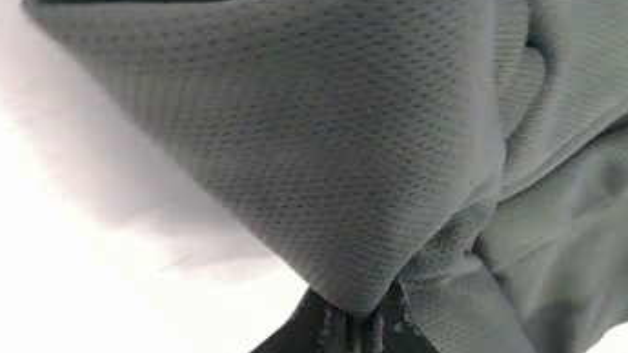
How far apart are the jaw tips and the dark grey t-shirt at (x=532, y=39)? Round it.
6 cm.
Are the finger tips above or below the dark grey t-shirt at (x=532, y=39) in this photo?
Below.
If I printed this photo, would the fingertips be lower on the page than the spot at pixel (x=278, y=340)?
No.
